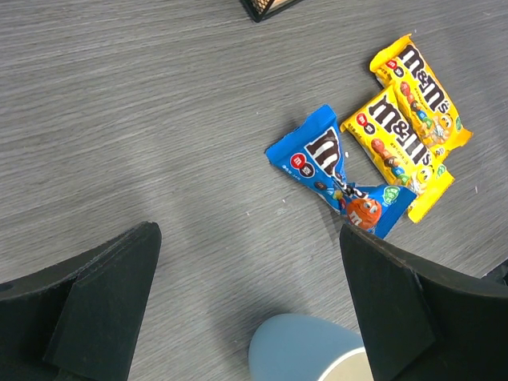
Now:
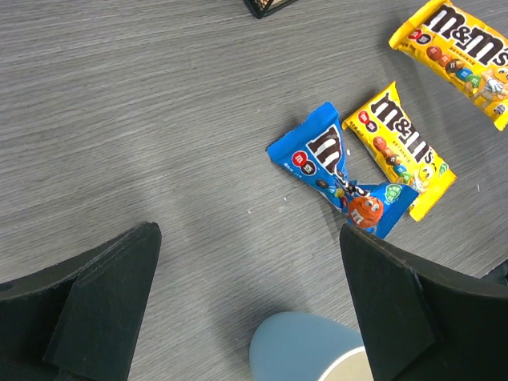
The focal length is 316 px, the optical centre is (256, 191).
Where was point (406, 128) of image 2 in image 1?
[404, 130]
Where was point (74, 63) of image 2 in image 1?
[73, 67]
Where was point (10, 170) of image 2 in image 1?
[9, 173]
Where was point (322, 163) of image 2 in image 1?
[320, 165]
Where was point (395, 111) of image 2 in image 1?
[393, 113]
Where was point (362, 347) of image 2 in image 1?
[362, 348]
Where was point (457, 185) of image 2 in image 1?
[455, 187]
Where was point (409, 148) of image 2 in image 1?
[406, 150]
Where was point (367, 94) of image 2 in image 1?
[365, 96]
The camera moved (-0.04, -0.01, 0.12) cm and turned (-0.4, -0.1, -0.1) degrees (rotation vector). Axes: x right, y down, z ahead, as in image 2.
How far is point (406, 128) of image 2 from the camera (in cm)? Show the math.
In image 1: (404, 130)
Lens distortion: small
With the camera's turn undone = (404, 130) rotated by (0.4, 0.1, 0.1) degrees = (405, 128)
Shift in x = 405 - 406 = -1 px, too small to triangulate
Depth by eye ≈ 29.0 cm
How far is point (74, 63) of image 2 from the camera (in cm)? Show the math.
In image 1: (73, 67)
Lens distortion: small
With the camera's turn undone = (73, 67) rotated by (0.4, 0.1, 0.1) degrees = (73, 64)
Shift in x = 73 - 74 = -1 px, too small to triangulate
Depth by eye ≈ 21.7 cm
